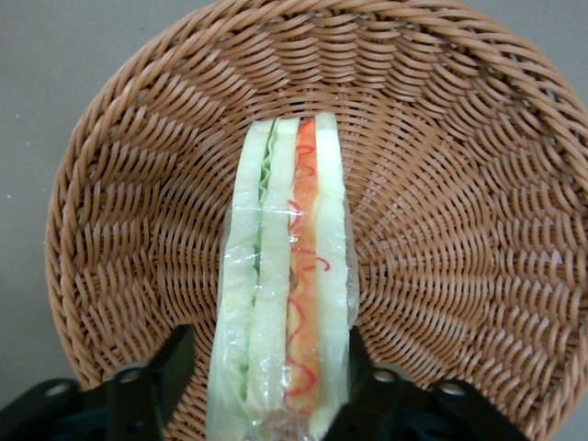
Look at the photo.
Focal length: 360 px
Prompt: Horizontally speaking, is the basket near [459, 230] right of the tool tip?
Response: yes

Prompt: Report the horizontal and vertical correction that brings the gripper in line with the sandwich near [285, 276]. No need to be exact. Answer in a sentence.
Response: In the wrist camera view, aligning the jaws with the sandwich near [285, 276] takes a move of 8 mm to the right and 37 mm up.

Prompt: In its own camera frame, must the tool tip rise or drop to point straight at the basket near [459, 230]? Answer in a sentence.
Response: In the wrist camera frame, the gripper points at the basket near [459, 230] by going up.

